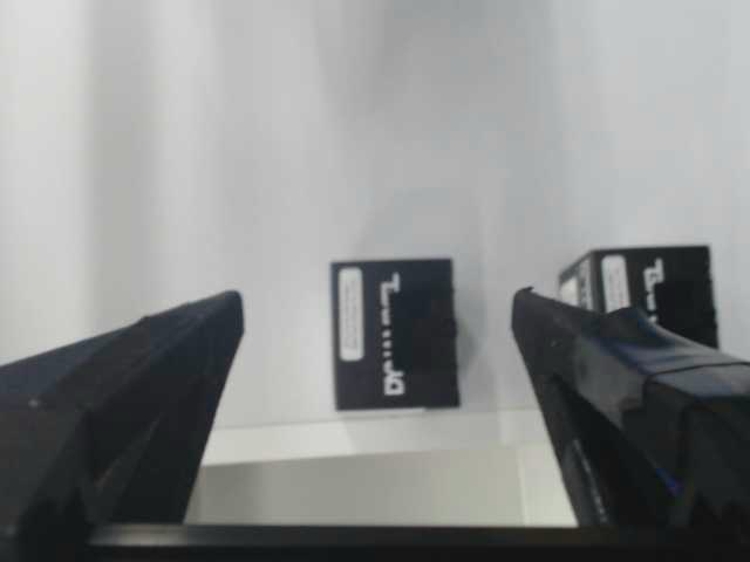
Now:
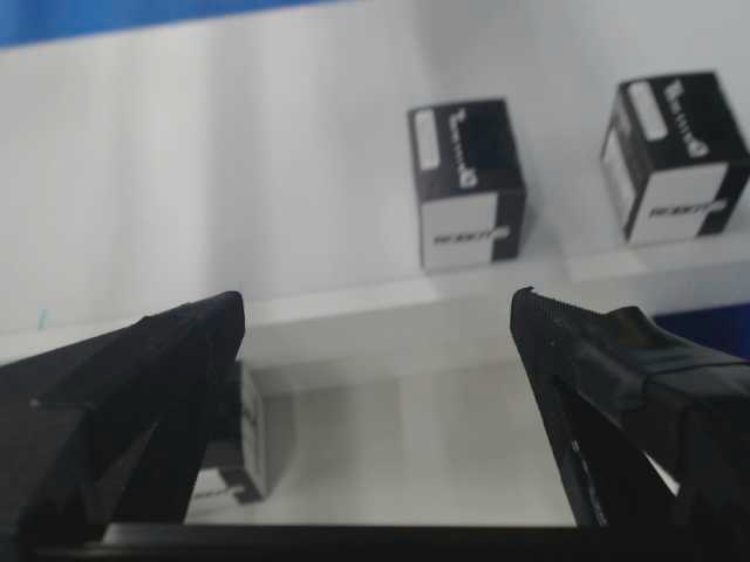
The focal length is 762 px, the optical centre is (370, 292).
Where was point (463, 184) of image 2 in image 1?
[388, 391]
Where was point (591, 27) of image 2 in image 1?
[579, 60]
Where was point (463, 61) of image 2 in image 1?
[414, 100]
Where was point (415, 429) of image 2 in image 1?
[326, 510]
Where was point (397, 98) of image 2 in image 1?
[328, 154]
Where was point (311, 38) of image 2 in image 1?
[221, 34]
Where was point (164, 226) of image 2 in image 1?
[40, 321]
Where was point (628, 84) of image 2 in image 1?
[602, 252]
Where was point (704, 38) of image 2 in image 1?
[713, 95]
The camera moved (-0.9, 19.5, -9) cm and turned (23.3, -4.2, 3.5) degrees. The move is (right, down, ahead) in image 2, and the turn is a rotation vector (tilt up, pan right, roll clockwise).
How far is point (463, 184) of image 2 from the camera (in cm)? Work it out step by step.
Same point in image 1: (388, 391)
Lens distortion: small
Corrected for the turn = (388, 391) rotated by (-23.3, 4.2, -3.5) degrees = (470, 742)
Disparity in y = 742 - 184 = 558 px
Pixels from centre = 742 - 292 = 450 px
Depth = (focal length · move down - pixels from centre · move ahead) / disparity = (762 · 19.5 - 450 · (-9)) / 558 = (14859 - (-4050)) / 558 = 18909 / 558 = 33.9 cm
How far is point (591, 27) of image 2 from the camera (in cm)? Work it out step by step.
Same point in image 1: (579, 60)
Lens distortion: small
Corrected for the turn = (579, 60) rotated by (-23.3, 4.2, -3.5) degrees = (626, 362)
Disparity in y = 362 - 27 = 335 px
Pixels from centre = 362 - 292 = 70 px
Depth = (focal length · move down - pixels from centre · move ahead) / disparity = (762 · 19.5 - 70 · (-9)) / 335 = (14859 - (-630)) / 335 = 15489 / 335 = 46.2 cm
